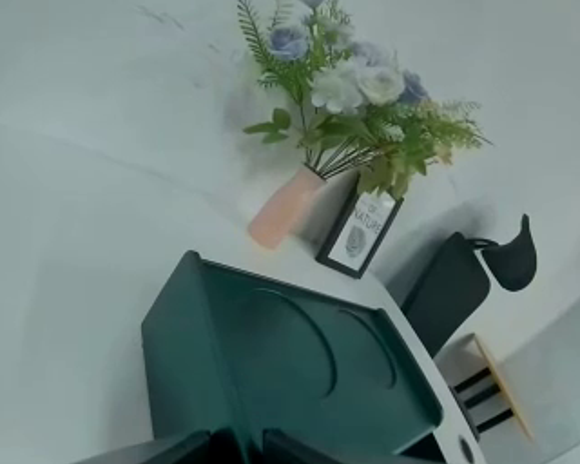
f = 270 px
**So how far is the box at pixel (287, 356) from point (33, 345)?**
about 0.156 m

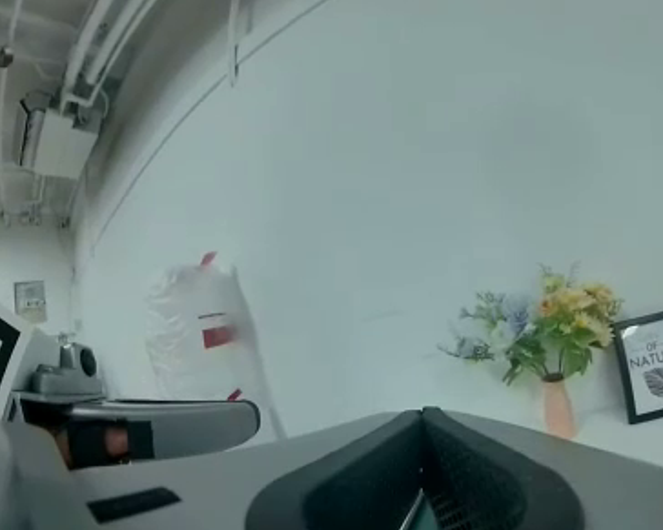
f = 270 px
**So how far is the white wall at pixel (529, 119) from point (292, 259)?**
about 0.718 m

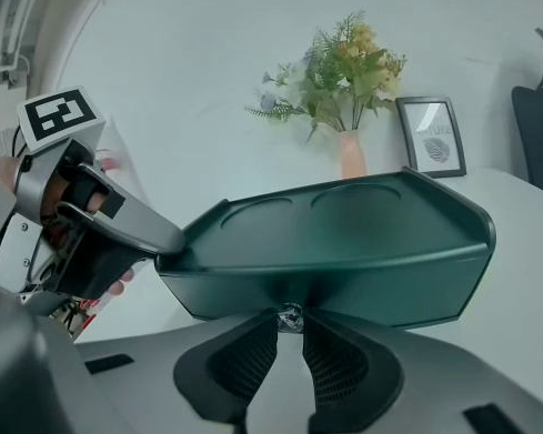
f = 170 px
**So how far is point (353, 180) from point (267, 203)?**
about 0.102 m

